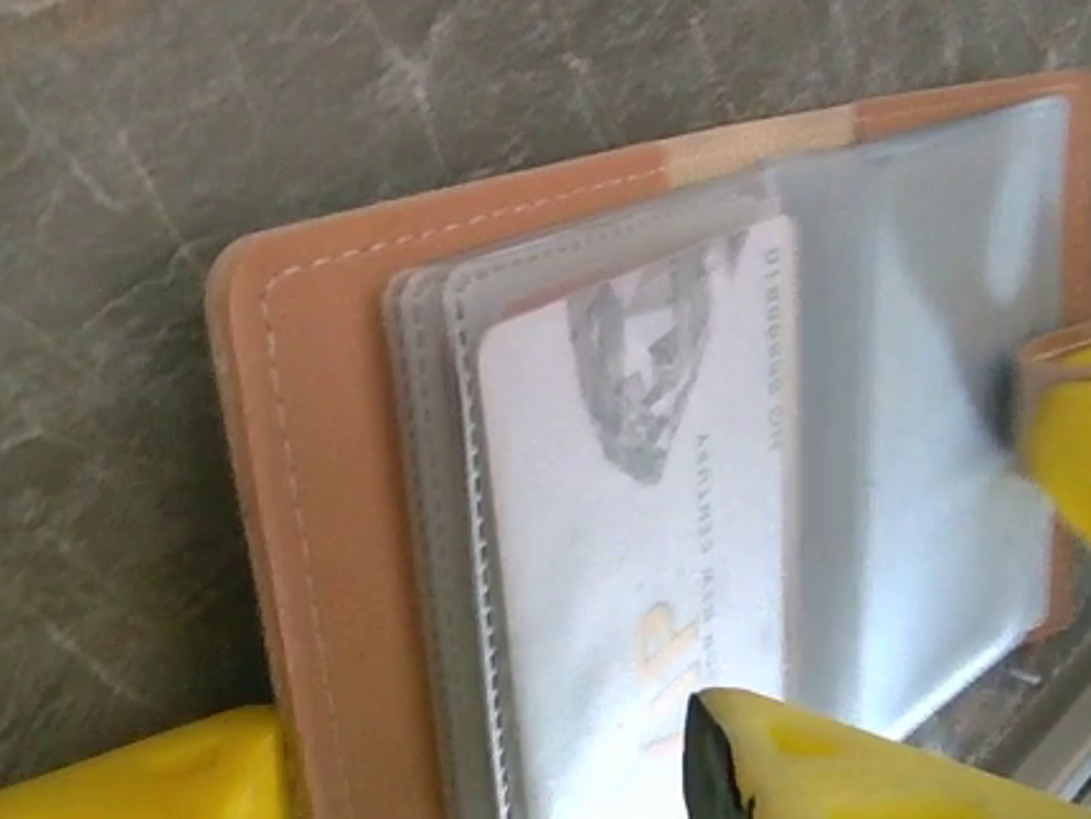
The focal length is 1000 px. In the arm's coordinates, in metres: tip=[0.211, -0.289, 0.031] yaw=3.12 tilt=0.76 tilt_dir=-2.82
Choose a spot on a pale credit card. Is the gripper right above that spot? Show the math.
Pale credit card: pixel (635, 396)
Where the gripper would land: (490, 733)
Gap right in the picture ≈ 0.018 m
Gap up in the picture ≈ 0.029 m
Picture right, in the arm's axes = (cos(yaw), sin(yaw)) = (cos(3.12), sin(3.12)) = (-1.000, 0.022)
Picture up, in the arm's axes = (-sin(yaw), cos(yaw)) = (-0.022, -1.000)
Move = gap right × picture right + gap up × picture up = 0.018 × (-1.000, 0.022) + 0.029 × (-0.022, -1.000) = (-0.019, -0.029) m
Goal = tip + move = (0.211, -0.289) + (-0.019, -0.029) = (0.192, -0.318) m
Length of the move = √((-0.019)² + (-0.029)²) = 0.035 m
Lined up (within 0.02 m)? 0.035 ≥ 0.02, so no
